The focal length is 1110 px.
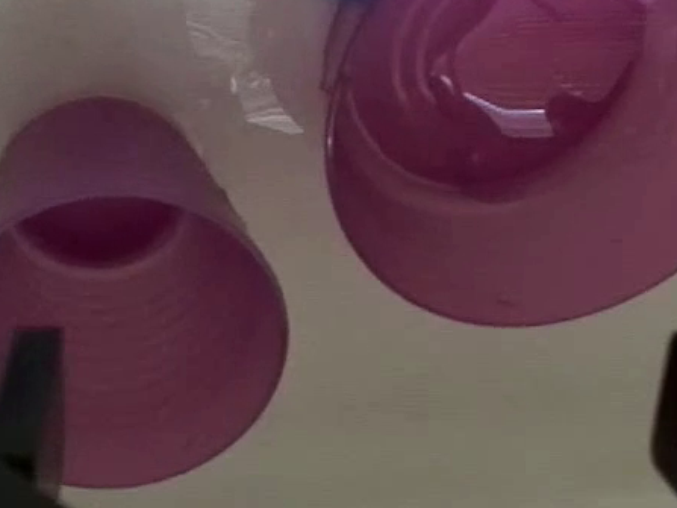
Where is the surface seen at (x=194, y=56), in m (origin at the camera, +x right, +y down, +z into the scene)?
(-0.039, -0.053, 0.297)

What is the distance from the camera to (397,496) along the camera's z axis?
394mm

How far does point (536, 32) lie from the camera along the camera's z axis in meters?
0.316

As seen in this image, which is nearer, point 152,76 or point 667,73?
point 152,76

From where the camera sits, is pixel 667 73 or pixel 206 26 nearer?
pixel 206 26

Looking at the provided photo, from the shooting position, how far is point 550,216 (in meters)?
0.327

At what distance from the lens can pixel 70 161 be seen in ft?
0.831

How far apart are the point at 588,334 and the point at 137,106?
0.550 ft

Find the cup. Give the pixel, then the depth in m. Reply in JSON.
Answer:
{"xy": [147, 329], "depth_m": 0.294}

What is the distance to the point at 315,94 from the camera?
0.311 metres

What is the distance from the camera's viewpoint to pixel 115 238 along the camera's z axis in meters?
0.315

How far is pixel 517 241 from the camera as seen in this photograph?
32.4 cm

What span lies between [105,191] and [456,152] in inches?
4.96

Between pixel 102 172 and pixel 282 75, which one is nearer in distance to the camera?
pixel 102 172

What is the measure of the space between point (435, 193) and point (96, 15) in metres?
0.110

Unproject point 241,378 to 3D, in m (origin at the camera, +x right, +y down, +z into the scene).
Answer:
(-0.023, 0.029, 0.260)

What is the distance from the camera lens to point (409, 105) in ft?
1.041

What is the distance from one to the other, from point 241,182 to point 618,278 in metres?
0.104
